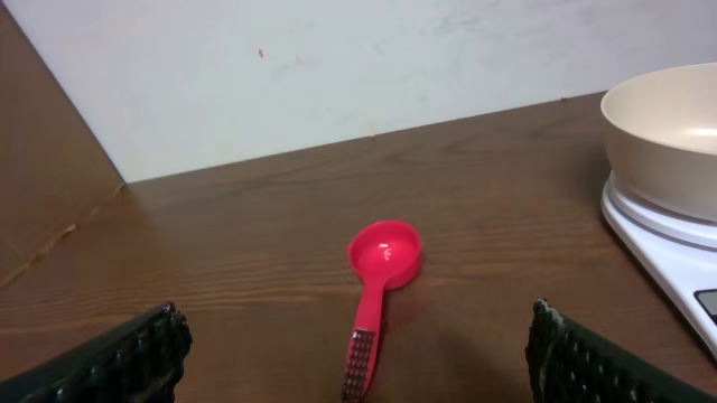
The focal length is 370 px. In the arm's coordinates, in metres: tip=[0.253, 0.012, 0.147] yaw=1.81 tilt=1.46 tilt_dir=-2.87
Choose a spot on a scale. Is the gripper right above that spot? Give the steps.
Scale: at (670, 240)
Going straight down, the gripper lands: below the image
Error right in the image ~ 0.195 m
Error up in the image ~ 0.142 m
Image right, in the arm's axes = (cos(yaw), sin(yaw)) = (cos(1.81), sin(1.81)) = (-0.237, 0.972)
Image up, in the arm's axes = (-sin(yaw), cos(yaw)) = (-0.972, -0.237)
Move = error right * image right + error up * image up = 0.195 * (-0.237, 0.972) + 0.142 * (-0.972, -0.237) = (-0.184, 0.156) m
Goal = tip + move = (0.253, 0.012) + (-0.184, 0.156) = (0.069, 0.168) m
Distance to move = sqrt((-0.184)**2 + 0.156**2) = 0.241 m
Lined up (within 0.02 m)? 0.241 >= 0.02, so no
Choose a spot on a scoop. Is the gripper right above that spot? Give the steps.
Scoop: at (384, 247)
Going straight down, the gripper lands: below the image
Error right in the image ~ -0.013 m
Error up in the image ~ 0.204 m
Image right, in the arm's axes = (cos(yaw), sin(yaw)) = (cos(1.81), sin(1.81)) = (-0.237, 0.972)
Image up, in the arm's axes = (-sin(yaw), cos(yaw)) = (-0.972, -0.237)
Move = error right * image right + error up * image up = -0.013 * (-0.237, 0.972) + 0.204 * (-0.972, -0.237) = (-0.195, -0.061) m
Goal = tip + move = (0.253, 0.012) + (-0.195, -0.061) = (0.058, -0.049) m
Distance to move = sqrt((-0.195)**2 + (-0.061)**2) = 0.204 m
Lined up (within 0.02 m)? 0.204 >= 0.02, so no
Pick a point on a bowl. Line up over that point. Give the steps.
Bowl: at (661, 106)
Going straight down, the gripper lands: below the image
Error right in the image ~ 0.254 m
Error up in the image ~ 0.255 m
Image right, in the arm's axes = (cos(yaw), sin(yaw)) = (cos(1.81), sin(1.81)) = (-0.237, 0.972)
Image up, in the arm's axes = (-sin(yaw), cos(yaw)) = (-0.972, -0.237)
Move = error right * image right + error up * image up = 0.254 * (-0.237, 0.972) + 0.255 * (-0.972, -0.237) = (-0.308, 0.186) m
Goal = tip + move = (0.253, 0.012) + (-0.308, 0.186) = (-0.055, 0.198) m
Distance to move = sqrt((-0.308)**2 + 0.186**2) = 0.360 m
Lined up already (within 0.02 m)? 0.360 >= 0.02, so no
